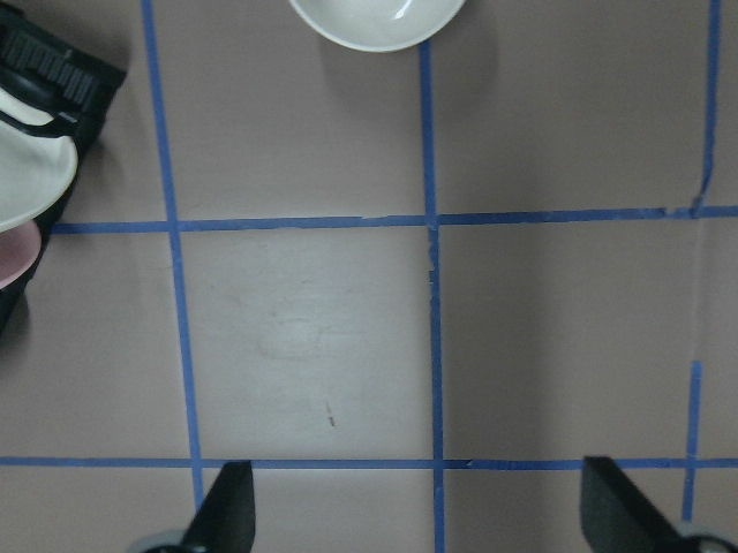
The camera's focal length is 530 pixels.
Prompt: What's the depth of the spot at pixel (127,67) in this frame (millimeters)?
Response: 473 millimetres

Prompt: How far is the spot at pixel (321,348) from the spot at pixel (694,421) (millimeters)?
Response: 351 millimetres

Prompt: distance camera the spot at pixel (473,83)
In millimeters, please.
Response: 455 millimetres

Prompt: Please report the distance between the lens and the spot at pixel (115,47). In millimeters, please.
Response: 471 millimetres

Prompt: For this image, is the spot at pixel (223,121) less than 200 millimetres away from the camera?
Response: no

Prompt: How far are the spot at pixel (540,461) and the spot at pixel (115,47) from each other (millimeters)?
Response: 543 millimetres

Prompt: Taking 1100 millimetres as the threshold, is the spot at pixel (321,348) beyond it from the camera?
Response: no

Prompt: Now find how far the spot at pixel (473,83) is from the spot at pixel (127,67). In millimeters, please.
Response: 304 millimetres

